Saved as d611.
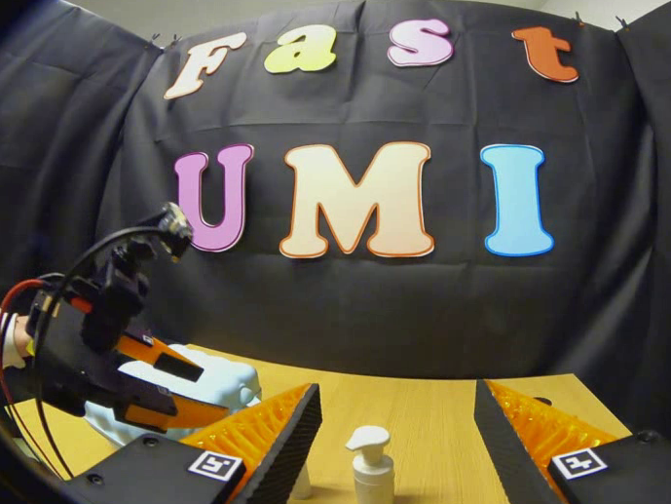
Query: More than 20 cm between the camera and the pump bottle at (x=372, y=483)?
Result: Yes
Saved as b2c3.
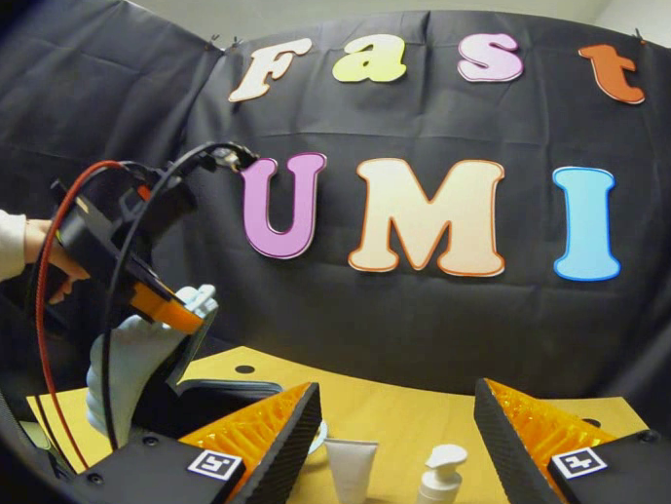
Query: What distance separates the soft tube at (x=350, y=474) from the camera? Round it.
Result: 28 cm
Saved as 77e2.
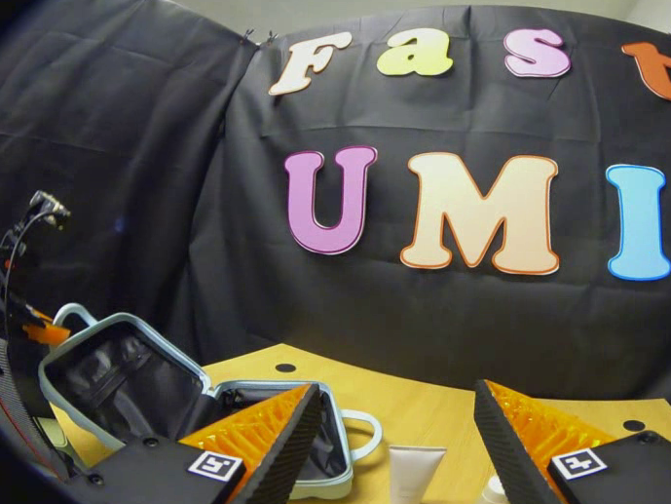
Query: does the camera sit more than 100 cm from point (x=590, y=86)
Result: No
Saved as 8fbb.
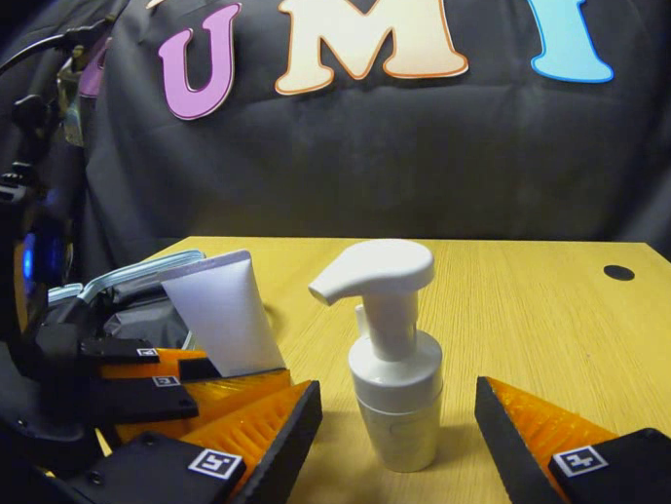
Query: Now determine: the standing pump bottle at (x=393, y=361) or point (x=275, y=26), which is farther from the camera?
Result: Point (x=275, y=26)
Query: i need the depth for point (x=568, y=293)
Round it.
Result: 32 cm
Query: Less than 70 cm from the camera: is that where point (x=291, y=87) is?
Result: Yes
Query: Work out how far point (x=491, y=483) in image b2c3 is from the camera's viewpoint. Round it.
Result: 31 cm
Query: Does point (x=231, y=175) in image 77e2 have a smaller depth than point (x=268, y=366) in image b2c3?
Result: No
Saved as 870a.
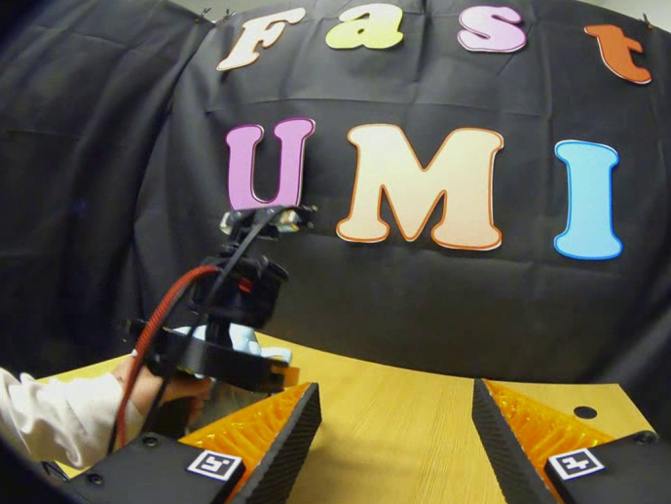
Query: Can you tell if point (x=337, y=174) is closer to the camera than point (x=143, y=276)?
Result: Yes
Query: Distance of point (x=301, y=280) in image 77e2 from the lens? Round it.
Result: 87 cm
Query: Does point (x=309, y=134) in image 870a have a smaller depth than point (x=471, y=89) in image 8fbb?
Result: No
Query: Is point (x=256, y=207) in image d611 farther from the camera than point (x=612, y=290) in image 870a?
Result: Yes
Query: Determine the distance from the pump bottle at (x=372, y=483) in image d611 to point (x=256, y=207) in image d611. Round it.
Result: 73 cm
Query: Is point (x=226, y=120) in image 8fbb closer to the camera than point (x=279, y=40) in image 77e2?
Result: Yes
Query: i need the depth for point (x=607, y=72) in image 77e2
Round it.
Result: 48 cm
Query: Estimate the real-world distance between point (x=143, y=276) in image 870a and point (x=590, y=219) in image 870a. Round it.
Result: 130 cm
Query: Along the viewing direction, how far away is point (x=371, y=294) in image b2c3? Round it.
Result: 74 cm
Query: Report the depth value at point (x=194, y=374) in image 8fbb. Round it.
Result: 18 cm
